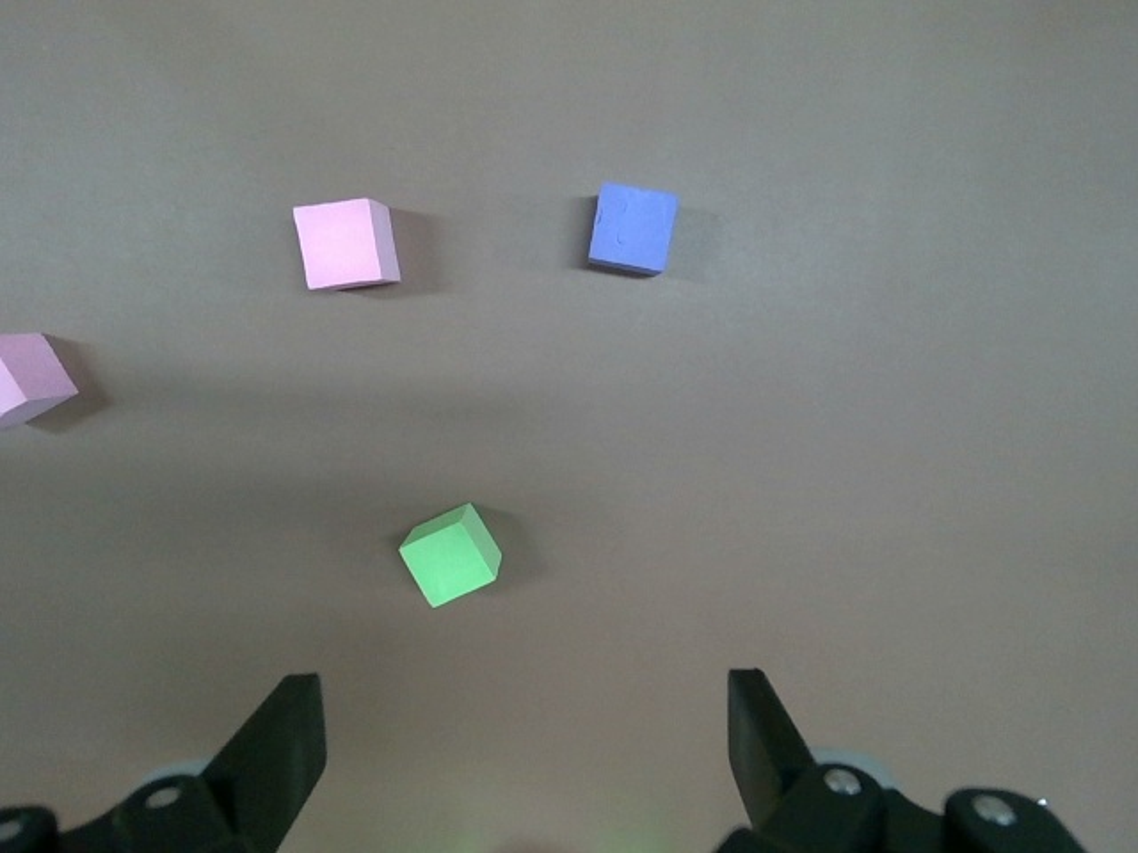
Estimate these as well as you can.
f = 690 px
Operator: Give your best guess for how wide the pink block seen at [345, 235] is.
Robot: 3in.
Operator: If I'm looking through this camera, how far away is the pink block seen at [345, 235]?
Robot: 21in.
